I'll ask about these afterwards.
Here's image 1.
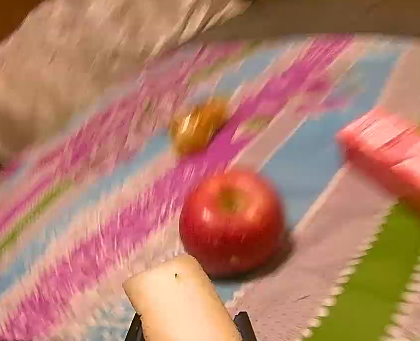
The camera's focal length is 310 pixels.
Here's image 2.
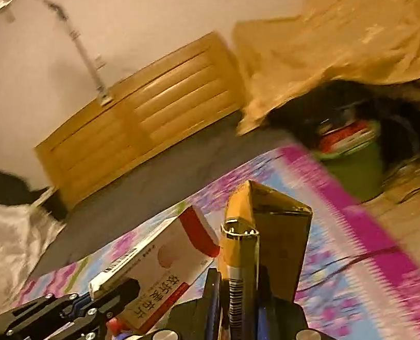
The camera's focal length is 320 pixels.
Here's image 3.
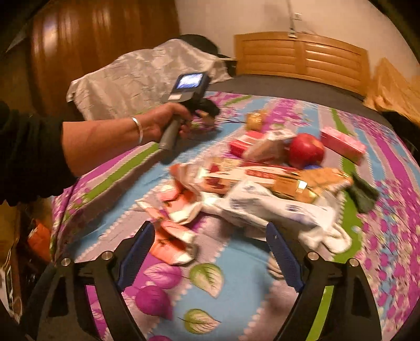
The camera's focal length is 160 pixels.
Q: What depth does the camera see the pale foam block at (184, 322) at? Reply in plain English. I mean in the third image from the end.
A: The photo places the pale foam block at (184, 322) at a depth of 10.2 centimeters.
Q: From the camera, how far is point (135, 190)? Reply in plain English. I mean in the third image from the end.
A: The distance between the lens and point (135, 190) is 35.2 centimeters.
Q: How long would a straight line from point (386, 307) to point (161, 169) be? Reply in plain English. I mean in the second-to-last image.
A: The straight-line distance between point (386, 307) and point (161, 169) is 146.1 centimeters.
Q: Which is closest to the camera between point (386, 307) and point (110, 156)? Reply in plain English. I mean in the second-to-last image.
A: Of point (386, 307) and point (110, 156), nearest the camera position is point (386, 307).
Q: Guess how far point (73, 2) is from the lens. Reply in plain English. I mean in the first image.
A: The range from the camera to point (73, 2) is 127.8 centimeters.
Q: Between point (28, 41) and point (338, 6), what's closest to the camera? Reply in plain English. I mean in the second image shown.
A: Of point (28, 41) and point (338, 6), nearest the camera position is point (338, 6).
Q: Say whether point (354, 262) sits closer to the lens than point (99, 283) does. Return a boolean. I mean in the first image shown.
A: True
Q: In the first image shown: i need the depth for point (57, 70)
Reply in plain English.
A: Judging by eye, point (57, 70) is 119.2 centimeters from the camera.
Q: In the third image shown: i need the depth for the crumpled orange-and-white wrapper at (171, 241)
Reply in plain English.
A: Along the camera's viewing axis, the crumpled orange-and-white wrapper at (171, 241) is 17.9 centimeters out.
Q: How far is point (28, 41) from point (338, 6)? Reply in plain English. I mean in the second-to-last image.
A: The estimated distance from point (338, 6) to point (28, 41) is 200.9 centimeters.
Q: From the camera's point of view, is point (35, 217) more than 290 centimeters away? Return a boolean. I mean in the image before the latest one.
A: False
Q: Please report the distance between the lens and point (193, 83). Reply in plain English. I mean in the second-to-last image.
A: Point (193, 83) has a depth from the camera of 193.3 centimeters.
